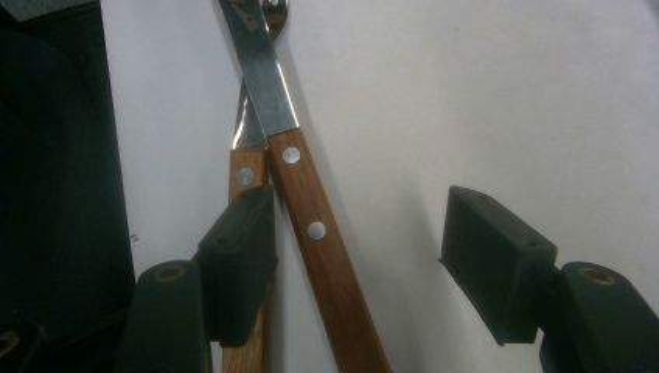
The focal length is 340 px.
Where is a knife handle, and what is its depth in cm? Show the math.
Location: (359, 358)
Endpoints: (304, 262), (344, 248)
Size in pixels = sqrt((344 - 304)**2 + (262 - 248)**2) = 42 px
True size ~ 1.4 cm
Depth = focal length * true size / size in pixels = 340 * 1.4 / 42 = 11.3 cm
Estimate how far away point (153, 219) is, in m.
0.13
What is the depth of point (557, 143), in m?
0.12
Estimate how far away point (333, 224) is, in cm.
11.4
